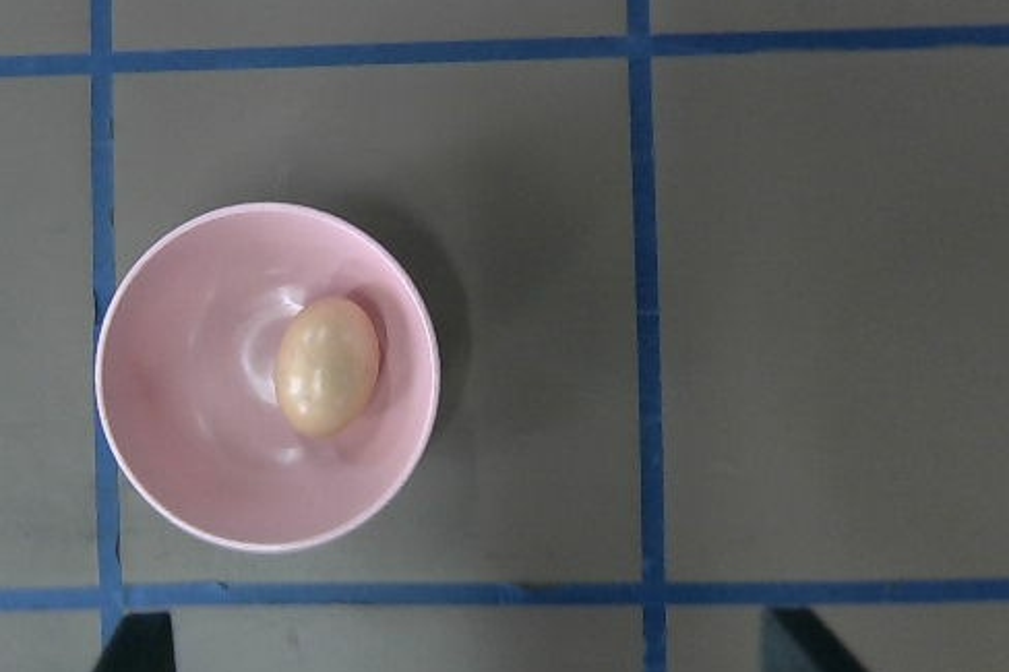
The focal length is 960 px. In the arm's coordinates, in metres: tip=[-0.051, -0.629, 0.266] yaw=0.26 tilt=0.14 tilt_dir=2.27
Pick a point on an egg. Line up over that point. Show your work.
Egg: at (327, 364)
Where the gripper would land: (451, 432)
Error right in the image ≈ -0.050 m
Error up in the image ≈ 0.033 m
Image right, in the arm's axes = (cos(yaw), sin(yaw)) = (cos(0.26), sin(0.26)) = (0.966, 0.257)
Image up, in the arm's axes = (-sin(yaw), cos(yaw)) = (-0.257, 0.966)
Move = error right × image right + error up × image up = -0.050 × (0.966, 0.257) + 0.033 × (-0.257, 0.966) = (-0.057, 0.019) m
Goal = tip + move = (-0.051, -0.629) + (-0.057, 0.019) = (-0.108, -0.610) m
Length of the move = √((-0.057)² + 0.019²) = 0.060 m
Lined up before the move (within 0.02 m)? 0.060 ≥ 0.02, so no
